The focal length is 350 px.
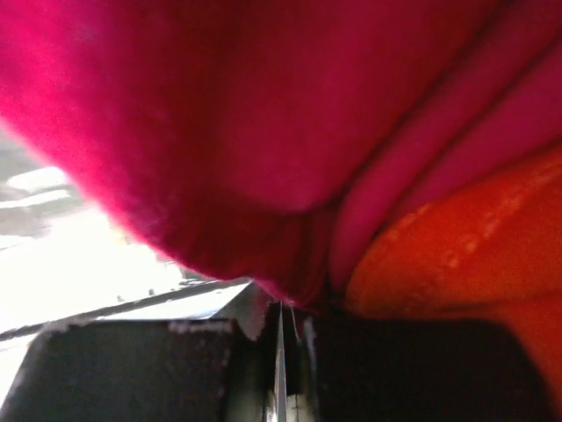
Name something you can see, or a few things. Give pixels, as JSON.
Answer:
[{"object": "red t-shirt", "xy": [219, 115]}]

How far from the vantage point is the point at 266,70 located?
2.86 inches

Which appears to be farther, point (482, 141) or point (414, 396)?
point (482, 141)

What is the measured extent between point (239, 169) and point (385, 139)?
3.5 centimetres

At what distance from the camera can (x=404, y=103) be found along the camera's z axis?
0.257ft

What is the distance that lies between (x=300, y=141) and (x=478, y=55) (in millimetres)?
42

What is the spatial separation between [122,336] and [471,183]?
0.215 feet

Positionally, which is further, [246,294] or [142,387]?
[246,294]

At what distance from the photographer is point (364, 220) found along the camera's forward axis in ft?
0.239

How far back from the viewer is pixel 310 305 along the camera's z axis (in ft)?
0.287

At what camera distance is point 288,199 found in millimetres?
78

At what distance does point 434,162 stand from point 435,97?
0.057 feet

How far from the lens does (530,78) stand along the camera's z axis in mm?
70

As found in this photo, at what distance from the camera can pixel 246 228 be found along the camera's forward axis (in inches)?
3.58

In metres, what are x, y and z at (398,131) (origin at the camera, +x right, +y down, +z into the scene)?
(0.024, -0.017, 0.072)

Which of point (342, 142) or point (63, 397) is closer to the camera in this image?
point (63, 397)

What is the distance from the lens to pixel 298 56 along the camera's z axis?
0.233 feet

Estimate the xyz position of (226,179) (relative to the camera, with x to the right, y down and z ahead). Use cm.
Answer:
(-1.4, -0.9, 8.6)
